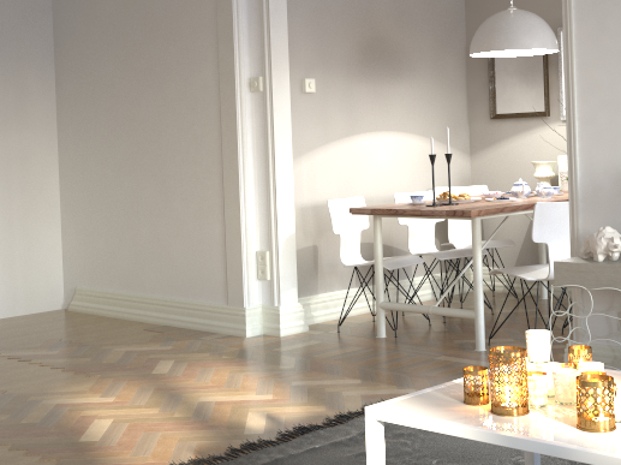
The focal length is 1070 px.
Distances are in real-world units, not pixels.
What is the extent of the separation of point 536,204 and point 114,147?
308cm

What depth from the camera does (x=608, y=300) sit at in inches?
189

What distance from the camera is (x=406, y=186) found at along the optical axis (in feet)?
24.1

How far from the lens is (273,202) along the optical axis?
6.29 m

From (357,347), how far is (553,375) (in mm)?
3411

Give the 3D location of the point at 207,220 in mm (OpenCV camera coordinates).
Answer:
(-632, -75, 6524)

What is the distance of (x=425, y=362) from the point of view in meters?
5.41

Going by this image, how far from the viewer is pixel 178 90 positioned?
6620 mm

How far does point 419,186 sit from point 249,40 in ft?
5.99

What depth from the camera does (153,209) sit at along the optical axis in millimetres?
6901

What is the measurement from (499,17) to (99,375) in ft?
10.0

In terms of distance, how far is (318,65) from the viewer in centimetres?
671

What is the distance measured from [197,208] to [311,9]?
56.9 inches

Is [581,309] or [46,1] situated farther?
[46,1]

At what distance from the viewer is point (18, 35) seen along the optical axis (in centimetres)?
739

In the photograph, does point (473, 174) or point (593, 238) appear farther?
point (473, 174)

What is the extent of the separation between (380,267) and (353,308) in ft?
2.92

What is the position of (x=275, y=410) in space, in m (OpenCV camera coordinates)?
(-0.15, 0.75, 4.56)

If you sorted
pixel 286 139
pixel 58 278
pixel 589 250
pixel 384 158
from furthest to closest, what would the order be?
1. pixel 58 278
2. pixel 384 158
3. pixel 286 139
4. pixel 589 250

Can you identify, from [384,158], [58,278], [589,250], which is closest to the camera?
[589,250]

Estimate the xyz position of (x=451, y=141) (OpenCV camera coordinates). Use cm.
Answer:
(102, -66, 769)

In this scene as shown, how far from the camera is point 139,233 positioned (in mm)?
7024

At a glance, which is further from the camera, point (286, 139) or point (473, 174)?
point (473, 174)
